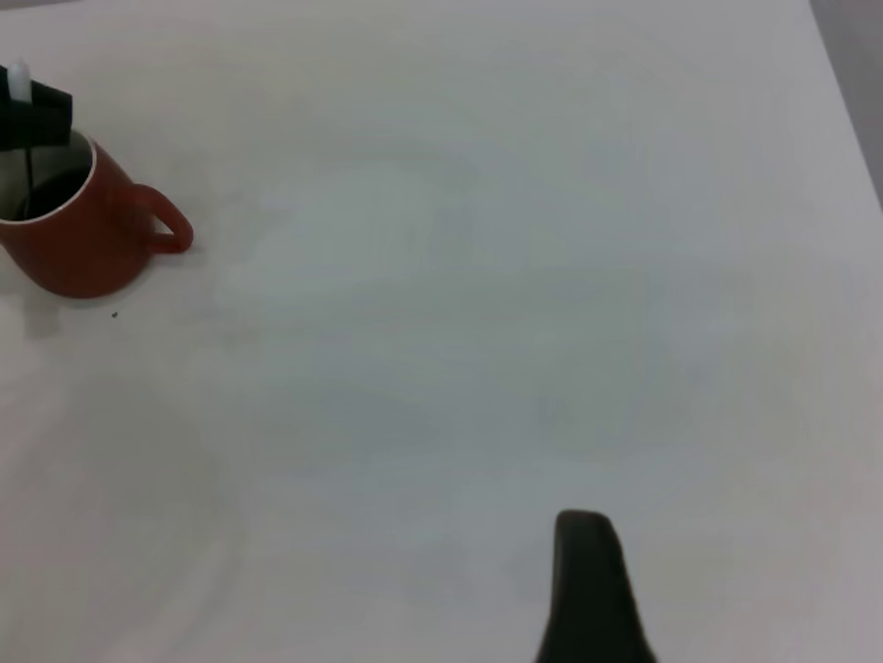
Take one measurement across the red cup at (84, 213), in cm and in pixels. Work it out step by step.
True span ≈ 9.5 cm
Opposite edges: (34, 279), (119, 169)
Span in pixels = √((119 - 34)² + (279 - 169)²) = 139 px
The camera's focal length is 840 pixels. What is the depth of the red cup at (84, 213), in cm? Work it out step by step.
Distance = focal length × true span / span in pixels = 840 × 9.5 / 139 = 57.4 cm
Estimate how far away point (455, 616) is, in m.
0.47
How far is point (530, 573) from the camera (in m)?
0.47
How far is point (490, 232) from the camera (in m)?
0.59
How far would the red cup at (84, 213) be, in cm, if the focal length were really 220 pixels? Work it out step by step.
Distance = focal length × true span / span in pixels = 220 × 9.5 / 139 = 15.0 cm
